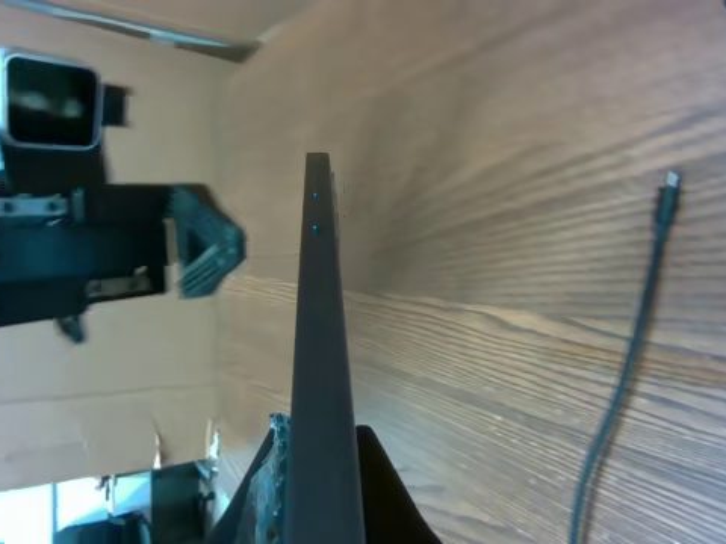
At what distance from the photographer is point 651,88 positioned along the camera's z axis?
0.949 feet

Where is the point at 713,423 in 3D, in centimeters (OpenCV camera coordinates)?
(18.3, 8.0, 26.5)

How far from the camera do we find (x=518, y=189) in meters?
0.368

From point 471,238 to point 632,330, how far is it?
144 millimetres

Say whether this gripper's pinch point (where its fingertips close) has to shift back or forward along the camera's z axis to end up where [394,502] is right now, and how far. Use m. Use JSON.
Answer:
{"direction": "back", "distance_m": 0.031}

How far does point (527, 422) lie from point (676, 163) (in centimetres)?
19.6

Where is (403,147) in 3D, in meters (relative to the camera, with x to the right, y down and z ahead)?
(0.038, -0.121, 0.479)

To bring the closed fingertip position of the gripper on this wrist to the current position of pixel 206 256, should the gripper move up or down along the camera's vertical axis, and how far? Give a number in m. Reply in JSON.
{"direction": "up", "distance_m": 0.043}

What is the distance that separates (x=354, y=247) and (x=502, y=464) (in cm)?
27.2

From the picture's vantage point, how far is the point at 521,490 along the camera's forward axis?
1.195 ft

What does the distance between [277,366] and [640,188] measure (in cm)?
55.7

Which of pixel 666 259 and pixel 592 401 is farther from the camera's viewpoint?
pixel 592 401

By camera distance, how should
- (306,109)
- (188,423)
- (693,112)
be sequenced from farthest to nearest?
(188,423)
(306,109)
(693,112)

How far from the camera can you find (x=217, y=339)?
3.195 feet

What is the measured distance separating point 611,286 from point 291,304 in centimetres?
45.9

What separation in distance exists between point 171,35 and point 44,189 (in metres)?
0.742

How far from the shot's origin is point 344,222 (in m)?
0.570

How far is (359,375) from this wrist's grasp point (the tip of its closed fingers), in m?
0.455

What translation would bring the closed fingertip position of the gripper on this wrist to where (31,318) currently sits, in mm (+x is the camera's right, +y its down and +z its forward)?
(-159, -12, 139)

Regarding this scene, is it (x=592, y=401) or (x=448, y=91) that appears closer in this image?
(x=592, y=401)

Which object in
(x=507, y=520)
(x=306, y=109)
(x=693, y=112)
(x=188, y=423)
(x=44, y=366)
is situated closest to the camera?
(x=693, y=112)

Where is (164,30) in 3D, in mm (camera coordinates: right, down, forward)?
(-354, -430, 850)

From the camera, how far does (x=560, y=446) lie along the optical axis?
33.9 centimetres

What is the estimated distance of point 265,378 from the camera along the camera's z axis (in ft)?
2.503

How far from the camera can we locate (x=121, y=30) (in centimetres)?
86.3

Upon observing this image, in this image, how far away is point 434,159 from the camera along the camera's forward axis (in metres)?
0.442

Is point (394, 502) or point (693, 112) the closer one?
point (394, 502)
